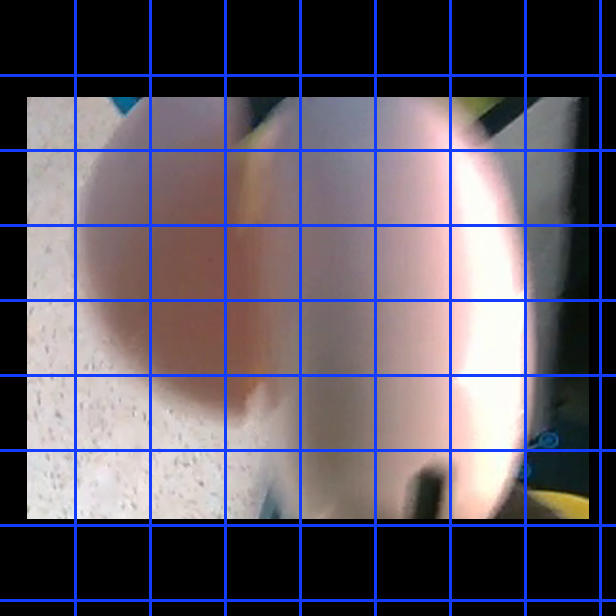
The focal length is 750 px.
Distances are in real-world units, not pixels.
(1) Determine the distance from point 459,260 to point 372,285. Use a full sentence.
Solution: The distance from point 459,260 to point 372,285 is 8 mm.
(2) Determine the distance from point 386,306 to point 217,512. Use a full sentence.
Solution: distance from point 386,306 to point 217,512 is roughly 432 mm
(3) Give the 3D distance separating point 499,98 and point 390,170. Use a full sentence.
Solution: The distance from point 499,98 to point 390,170 is 59 mm.
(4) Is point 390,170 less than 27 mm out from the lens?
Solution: Nope
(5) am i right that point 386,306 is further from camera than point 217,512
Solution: Nope
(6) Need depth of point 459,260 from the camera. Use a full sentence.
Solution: Looking through the camera, point 459,260 is about 64 mm away.
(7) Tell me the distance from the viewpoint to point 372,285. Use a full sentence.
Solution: Relative to the camera, point 372,285 sits at a depth of 64 mm.
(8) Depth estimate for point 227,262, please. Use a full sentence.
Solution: Point 227,262 is at a depth of 74 mm.
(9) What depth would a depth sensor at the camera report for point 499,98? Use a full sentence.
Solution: The distance from the camera to point 499,98 comes out to 115 mm.
